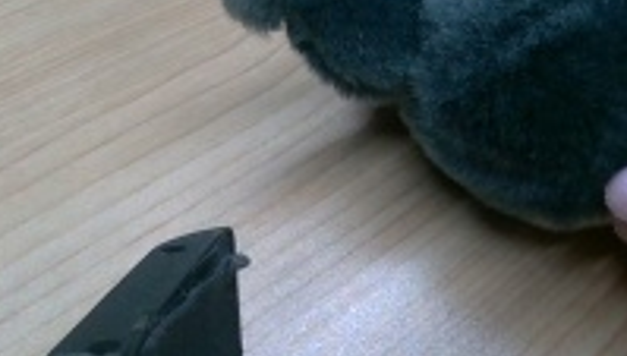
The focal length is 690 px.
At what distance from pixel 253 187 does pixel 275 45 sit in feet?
0.146

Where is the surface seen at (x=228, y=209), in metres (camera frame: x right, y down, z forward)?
(-0.018, 0.007, 0.150)

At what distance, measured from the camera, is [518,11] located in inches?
4.40

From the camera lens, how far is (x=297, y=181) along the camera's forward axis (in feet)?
0.500

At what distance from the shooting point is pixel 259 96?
169mm

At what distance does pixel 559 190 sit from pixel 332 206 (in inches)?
1.96

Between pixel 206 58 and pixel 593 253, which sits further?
pixel 206 58

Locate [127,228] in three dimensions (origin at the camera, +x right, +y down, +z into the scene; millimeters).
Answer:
(-39, 11, 150)

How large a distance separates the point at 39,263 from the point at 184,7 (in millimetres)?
81

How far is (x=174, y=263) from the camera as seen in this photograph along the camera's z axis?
87 mm

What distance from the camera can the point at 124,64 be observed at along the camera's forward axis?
0.182m

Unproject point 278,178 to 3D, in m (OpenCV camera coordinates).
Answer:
(-0.007, 0.000, 0.153)

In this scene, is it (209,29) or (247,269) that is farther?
(209,29)

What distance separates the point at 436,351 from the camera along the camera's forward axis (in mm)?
123

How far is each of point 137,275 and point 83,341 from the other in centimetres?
1.5

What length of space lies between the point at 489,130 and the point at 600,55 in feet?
0.070

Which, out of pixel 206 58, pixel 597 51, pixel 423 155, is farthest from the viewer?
pixel 206 58

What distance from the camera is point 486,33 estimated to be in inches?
4.49

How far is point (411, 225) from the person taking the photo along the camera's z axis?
141 mm

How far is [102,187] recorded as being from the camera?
0.157 meters

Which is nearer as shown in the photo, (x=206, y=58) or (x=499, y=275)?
(x=499, y=275)

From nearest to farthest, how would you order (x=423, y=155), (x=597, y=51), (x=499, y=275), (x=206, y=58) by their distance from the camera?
(x=597, y=51) → (x=499, y=275) → (x=423, y=155) → (x=206, y=58)

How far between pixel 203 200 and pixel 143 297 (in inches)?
2.92
